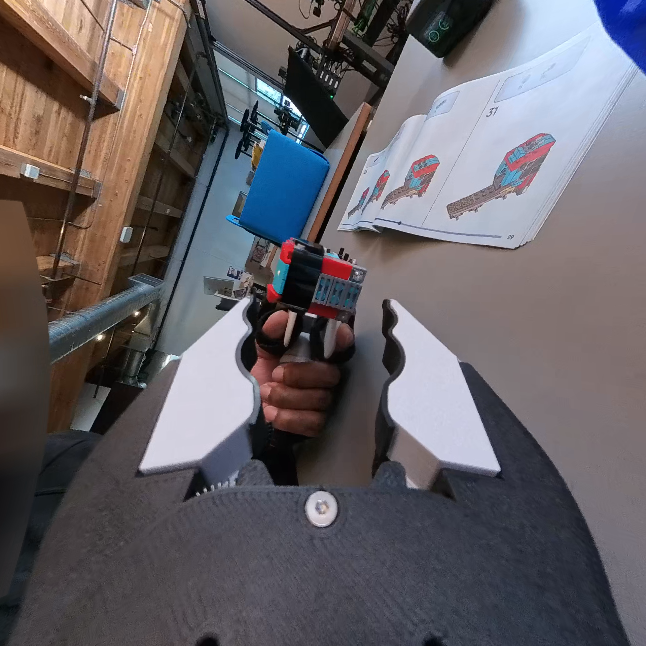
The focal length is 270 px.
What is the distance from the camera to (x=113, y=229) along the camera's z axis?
4.046 m

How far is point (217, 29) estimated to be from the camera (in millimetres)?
3659

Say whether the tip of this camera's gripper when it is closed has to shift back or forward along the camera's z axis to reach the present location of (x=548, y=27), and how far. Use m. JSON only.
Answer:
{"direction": "forward", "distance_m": 0.032}

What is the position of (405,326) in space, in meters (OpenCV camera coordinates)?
(0.033, 0.001, 0.110)

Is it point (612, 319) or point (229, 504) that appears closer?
point (229, 504)

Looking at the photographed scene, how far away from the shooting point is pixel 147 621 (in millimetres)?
38

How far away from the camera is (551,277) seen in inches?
4.96

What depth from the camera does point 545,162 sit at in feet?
0.490

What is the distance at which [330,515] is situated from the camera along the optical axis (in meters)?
0.052

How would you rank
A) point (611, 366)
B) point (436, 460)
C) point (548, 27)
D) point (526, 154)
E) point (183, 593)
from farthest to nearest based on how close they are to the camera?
point (548, 27) > point (526, 154) > point (611, 366) > point (436, 460) > point (183, 593)

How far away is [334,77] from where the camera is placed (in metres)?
2.138

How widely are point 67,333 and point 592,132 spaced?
4.405 metres

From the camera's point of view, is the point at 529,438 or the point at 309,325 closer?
the point at 529,438

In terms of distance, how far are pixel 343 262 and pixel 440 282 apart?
92mm

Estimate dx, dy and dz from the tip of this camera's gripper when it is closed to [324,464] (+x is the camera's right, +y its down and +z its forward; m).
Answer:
(0.003, 0.146, 0.098)

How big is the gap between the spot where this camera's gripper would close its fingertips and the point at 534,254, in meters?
0.112

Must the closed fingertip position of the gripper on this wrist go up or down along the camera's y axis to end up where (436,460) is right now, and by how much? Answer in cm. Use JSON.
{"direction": "down", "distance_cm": 4.7}

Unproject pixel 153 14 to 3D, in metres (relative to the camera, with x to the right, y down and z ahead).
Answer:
(-2.159, -3.922, 3.447)

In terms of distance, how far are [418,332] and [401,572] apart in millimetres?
76

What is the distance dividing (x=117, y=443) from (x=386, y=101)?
2.077ft

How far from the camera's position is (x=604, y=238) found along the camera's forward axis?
11.2cm

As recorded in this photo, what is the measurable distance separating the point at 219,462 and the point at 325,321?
17.7 cm

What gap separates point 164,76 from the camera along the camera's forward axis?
3655mm

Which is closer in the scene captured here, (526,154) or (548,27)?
(526,154)

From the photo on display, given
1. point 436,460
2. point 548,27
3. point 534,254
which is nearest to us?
point 436,460

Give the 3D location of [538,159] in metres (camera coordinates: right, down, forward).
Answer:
(0.122, -0.093, 0.154)

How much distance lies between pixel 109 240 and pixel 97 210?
0.423m
